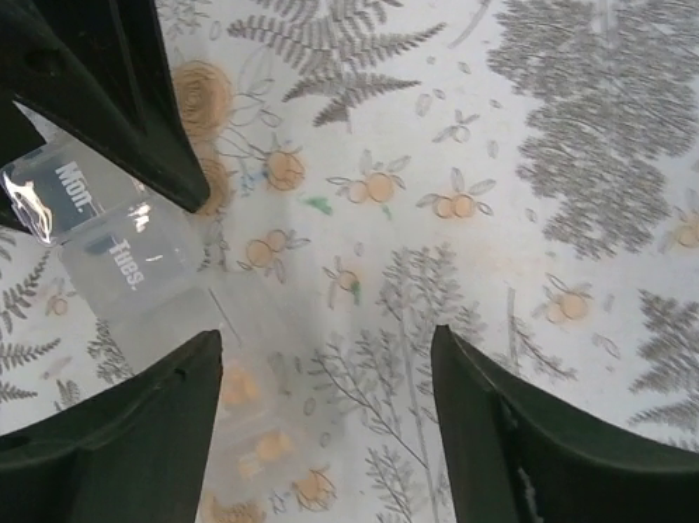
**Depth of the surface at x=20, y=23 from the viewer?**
110 mm

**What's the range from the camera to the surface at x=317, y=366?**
239 mm

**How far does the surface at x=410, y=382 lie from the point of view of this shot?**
233 mm

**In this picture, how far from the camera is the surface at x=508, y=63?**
240 mm

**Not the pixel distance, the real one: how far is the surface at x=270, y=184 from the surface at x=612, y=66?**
154 mm

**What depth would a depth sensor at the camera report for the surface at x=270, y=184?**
249 mm

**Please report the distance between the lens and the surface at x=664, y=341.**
221 mm

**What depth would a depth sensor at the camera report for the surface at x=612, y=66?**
234 mm

